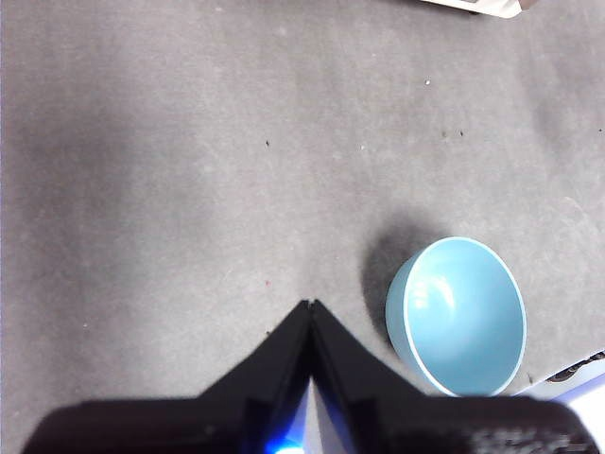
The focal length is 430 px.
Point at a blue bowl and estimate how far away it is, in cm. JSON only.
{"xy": [458, 315], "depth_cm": 37.4}
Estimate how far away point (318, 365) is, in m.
0.106
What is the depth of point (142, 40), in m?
0.311
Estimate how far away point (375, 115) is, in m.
0.391
